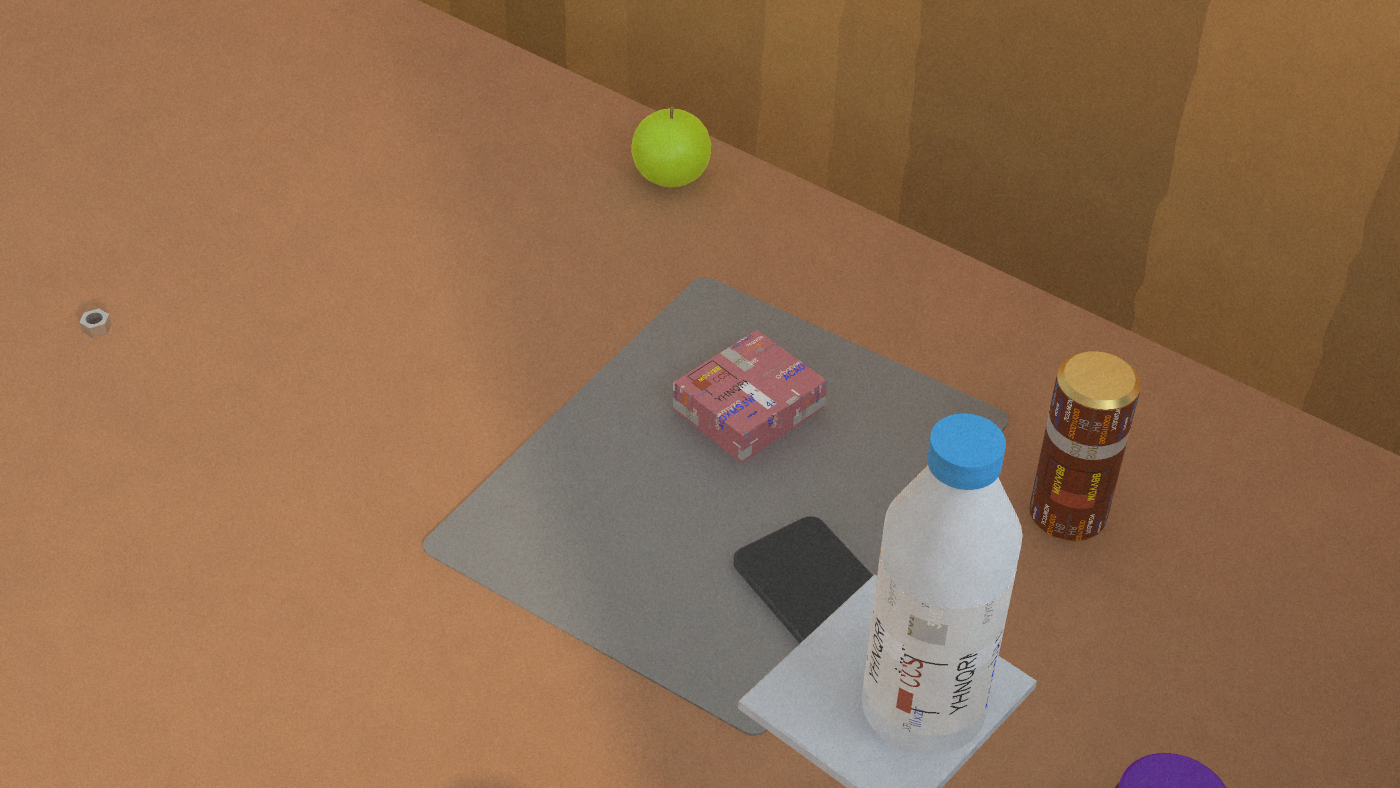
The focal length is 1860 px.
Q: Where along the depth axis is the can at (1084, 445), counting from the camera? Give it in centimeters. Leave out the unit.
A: 119
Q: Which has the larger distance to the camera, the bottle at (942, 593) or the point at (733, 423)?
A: point at (733, 423)
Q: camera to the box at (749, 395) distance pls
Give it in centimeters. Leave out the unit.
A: 132
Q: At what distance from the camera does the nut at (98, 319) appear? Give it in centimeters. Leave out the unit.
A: 140
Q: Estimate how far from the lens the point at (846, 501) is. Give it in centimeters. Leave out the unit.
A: 128
